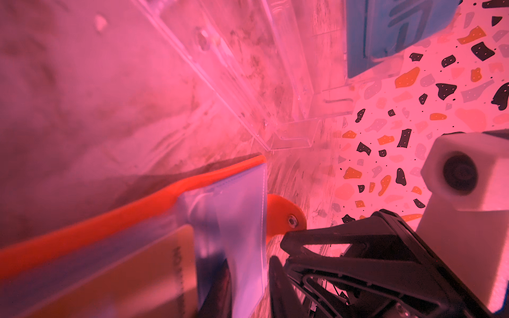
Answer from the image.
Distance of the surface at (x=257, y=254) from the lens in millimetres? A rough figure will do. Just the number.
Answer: 125
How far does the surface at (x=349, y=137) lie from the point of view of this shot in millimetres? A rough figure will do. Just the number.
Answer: 604
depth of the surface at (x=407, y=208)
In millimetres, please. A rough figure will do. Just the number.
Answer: 554
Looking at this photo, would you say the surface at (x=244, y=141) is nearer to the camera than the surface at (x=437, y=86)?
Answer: Yes.
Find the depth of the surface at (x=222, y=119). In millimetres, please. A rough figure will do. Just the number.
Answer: 89
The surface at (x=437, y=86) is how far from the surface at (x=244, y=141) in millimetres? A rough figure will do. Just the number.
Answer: 672
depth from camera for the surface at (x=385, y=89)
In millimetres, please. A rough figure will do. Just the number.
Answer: 544
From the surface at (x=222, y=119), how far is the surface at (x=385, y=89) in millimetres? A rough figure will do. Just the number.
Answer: 653
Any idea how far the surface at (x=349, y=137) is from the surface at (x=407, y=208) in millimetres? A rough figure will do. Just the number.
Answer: 267
